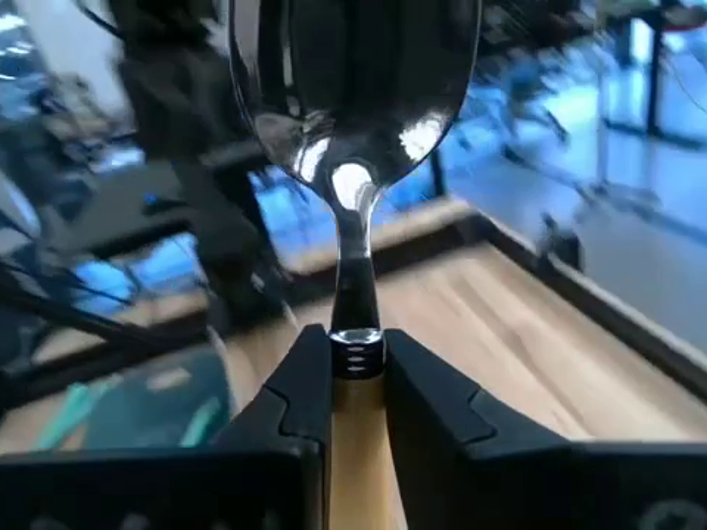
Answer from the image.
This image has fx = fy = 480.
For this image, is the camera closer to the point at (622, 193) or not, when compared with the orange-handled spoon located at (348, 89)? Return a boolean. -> false
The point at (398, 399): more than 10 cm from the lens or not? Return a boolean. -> false
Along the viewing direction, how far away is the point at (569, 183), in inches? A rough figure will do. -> around 109 in
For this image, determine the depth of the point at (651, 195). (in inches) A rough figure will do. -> around 96 in
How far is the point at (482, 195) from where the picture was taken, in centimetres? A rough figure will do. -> around 289 cm
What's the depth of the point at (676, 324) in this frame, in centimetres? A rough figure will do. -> around 168 cm
